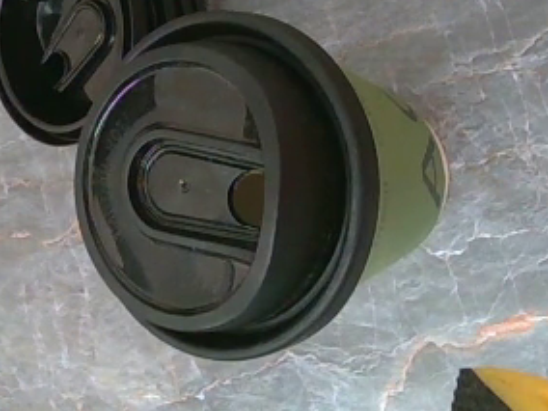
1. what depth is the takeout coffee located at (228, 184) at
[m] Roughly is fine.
Approximately 0.18 m.
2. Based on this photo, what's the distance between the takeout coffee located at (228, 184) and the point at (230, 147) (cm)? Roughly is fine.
Roughly 1 cm.
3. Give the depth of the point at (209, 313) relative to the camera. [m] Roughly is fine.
Close to 0.18 m.
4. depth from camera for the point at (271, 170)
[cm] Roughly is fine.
17 cm from the camera.
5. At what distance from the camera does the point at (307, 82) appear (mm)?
Maybe 181 mm.
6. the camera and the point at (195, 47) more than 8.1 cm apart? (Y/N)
Y
